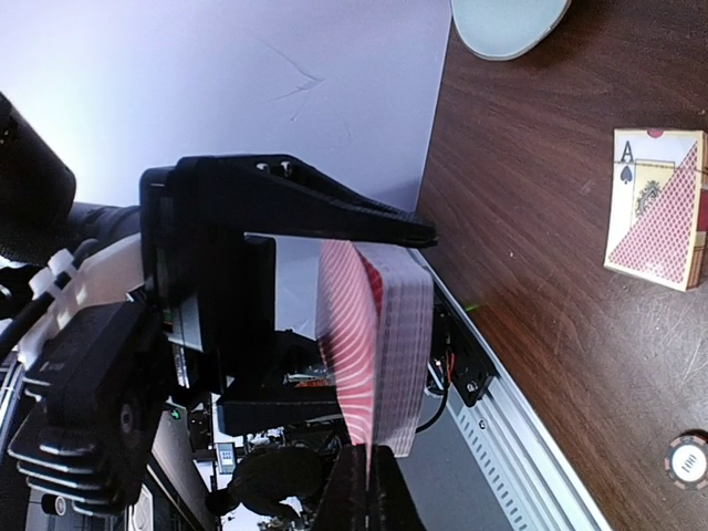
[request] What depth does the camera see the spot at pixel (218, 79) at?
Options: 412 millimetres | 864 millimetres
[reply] 412 millimetres
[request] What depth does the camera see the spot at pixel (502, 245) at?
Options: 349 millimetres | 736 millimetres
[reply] 349 millimetres
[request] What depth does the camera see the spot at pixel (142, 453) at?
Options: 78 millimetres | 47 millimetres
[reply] 78 millimetres
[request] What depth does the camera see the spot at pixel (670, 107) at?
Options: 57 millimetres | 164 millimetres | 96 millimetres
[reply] 164 millimetres
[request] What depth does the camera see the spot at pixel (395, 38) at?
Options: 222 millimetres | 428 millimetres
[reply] 428 millimetres
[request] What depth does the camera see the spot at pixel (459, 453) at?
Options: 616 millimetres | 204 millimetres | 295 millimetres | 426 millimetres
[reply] 426 millimetres
